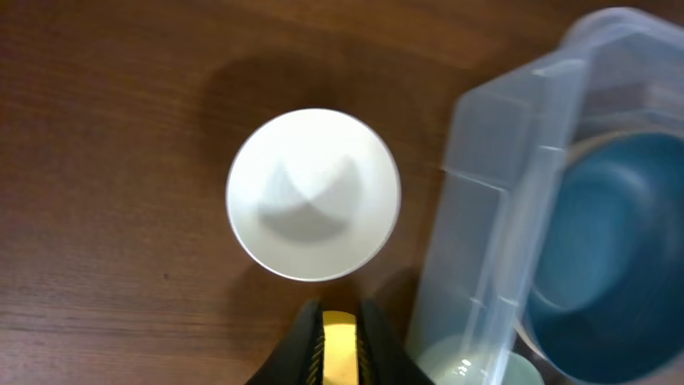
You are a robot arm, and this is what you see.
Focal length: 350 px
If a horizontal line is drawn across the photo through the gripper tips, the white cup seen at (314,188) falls above it.
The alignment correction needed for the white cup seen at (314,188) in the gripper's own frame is 0.9 inches to the left and 2.0 inches down.
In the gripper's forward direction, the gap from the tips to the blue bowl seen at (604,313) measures 6.5 inches.
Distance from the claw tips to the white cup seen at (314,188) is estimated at 7.7 inches.
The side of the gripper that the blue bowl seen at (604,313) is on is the right.
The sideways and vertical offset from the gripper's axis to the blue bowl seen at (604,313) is 9.5 inches to the right and 6.6 inches down.
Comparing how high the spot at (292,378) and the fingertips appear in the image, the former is lower.
